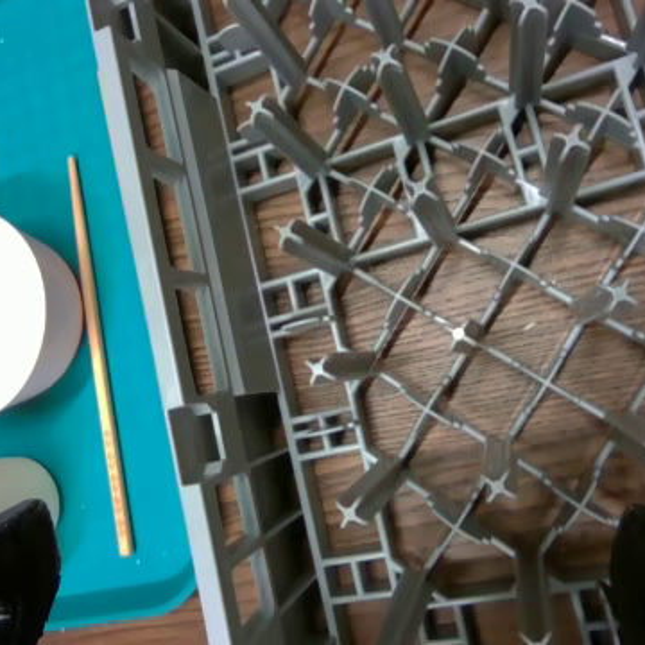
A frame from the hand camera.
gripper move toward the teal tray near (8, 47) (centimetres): 21.8 to the left, 7.7 up, 35.0 forward
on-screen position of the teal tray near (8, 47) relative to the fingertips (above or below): above
